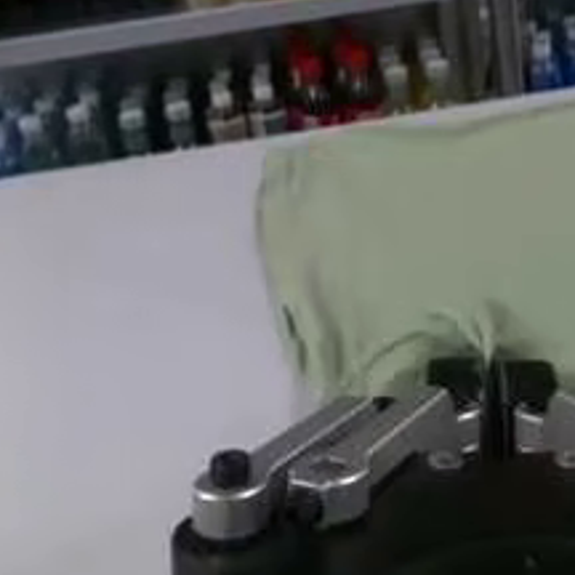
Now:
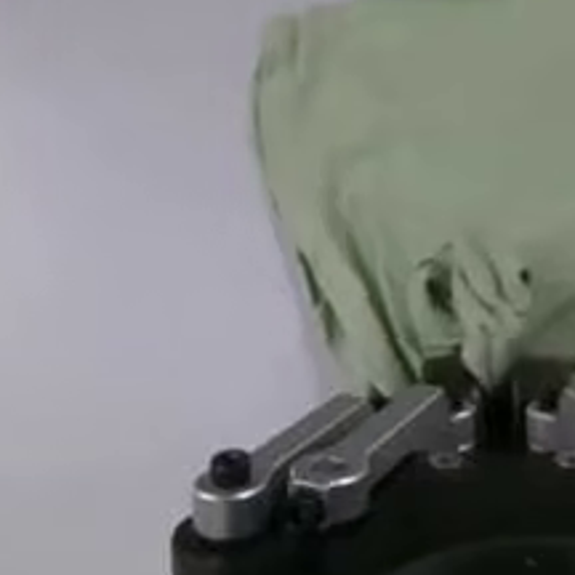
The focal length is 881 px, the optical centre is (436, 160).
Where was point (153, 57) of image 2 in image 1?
[123, 309]
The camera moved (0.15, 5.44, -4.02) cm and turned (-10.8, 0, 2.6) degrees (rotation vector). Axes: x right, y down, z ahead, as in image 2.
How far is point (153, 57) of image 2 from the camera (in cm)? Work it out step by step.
In image 1: (123, 309)
Lens distortion: small
With the camera's turn undone = (123, 309) rotated by (10.8, 0, -2.6) degrees = (131, 155)
Parallax in y = 155 − 57 = 98 px
Pixels from centre = 155 − 160 = -5 px
Depth = (focal length × move down − pixels from centre × move ahead) / parallax = (881 × 5.44 − (-5) × (-4.02)) / 98 = (4792.64 − 20.1) / 98 = 4772.54 / 98 = 48.7 cm
